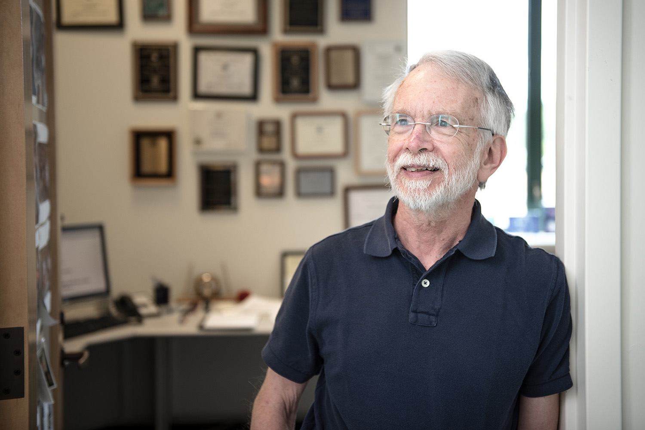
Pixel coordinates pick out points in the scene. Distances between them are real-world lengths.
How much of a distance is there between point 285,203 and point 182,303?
858 mm

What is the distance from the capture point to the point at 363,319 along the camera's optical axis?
44.4 inches

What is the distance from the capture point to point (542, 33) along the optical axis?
11.2ft

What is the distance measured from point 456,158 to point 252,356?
2.26 metres

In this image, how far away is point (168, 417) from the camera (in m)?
2.71

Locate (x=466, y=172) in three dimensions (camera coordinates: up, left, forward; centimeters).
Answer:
(10, -34, 116)

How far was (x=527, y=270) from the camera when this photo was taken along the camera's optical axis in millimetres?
1127

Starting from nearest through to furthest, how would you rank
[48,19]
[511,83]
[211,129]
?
[48,19], [211,129], [511,83]

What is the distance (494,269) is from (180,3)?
2551 mm

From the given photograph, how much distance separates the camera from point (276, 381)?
126 centimetres

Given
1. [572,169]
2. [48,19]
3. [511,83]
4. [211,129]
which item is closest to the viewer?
[572,169]

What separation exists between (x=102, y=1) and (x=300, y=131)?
1389 mm

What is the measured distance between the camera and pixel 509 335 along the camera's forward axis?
1.08 metres

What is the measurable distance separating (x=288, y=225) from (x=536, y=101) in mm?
1998

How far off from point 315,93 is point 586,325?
221cm

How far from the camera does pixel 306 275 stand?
4.00ft

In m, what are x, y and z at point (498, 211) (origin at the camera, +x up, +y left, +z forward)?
(0.03, -1.26, 3.48)

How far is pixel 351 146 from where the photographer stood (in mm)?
2979

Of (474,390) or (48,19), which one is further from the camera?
(48,19)

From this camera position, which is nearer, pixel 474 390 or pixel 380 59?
pixel 474 390

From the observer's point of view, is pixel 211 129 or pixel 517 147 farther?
pixel 517 147

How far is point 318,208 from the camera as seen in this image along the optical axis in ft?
9.82

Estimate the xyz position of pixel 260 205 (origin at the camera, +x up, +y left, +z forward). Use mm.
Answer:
(59, 378, 2979)
